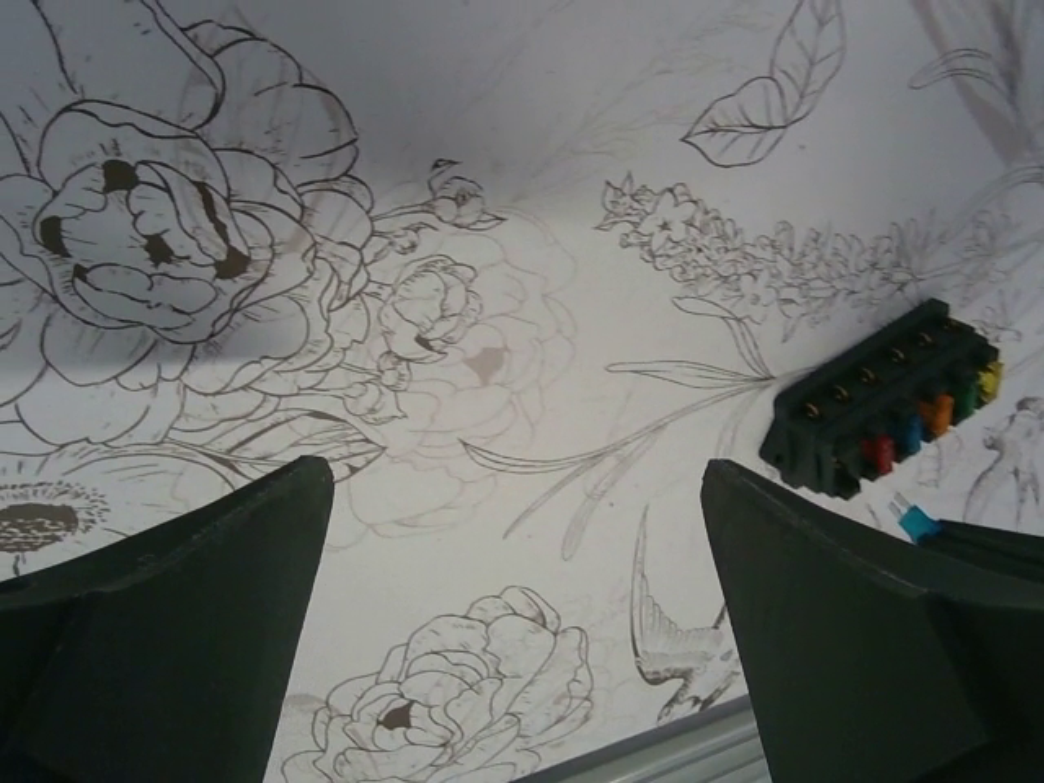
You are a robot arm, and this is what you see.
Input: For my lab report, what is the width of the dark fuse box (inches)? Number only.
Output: 2.0
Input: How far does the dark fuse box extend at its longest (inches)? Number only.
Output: 4.0
